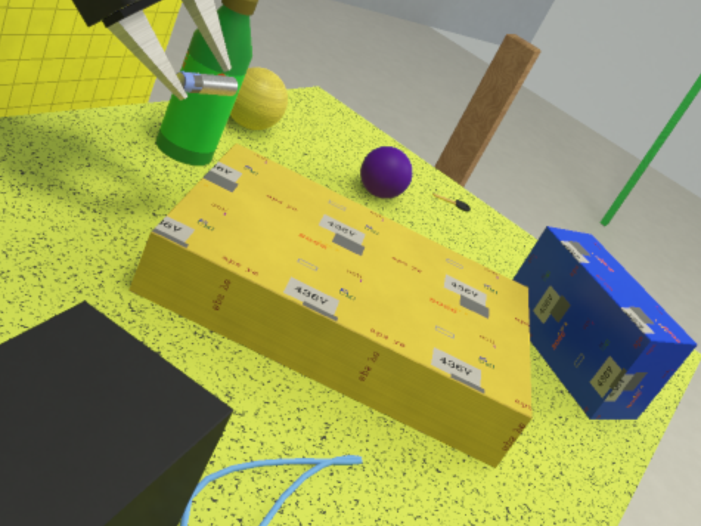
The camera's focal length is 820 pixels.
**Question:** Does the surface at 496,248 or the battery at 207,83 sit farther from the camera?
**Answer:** The surface at 496,248

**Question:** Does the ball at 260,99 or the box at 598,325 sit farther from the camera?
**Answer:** The ball

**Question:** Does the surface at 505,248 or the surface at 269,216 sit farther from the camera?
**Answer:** The surface at 505,248

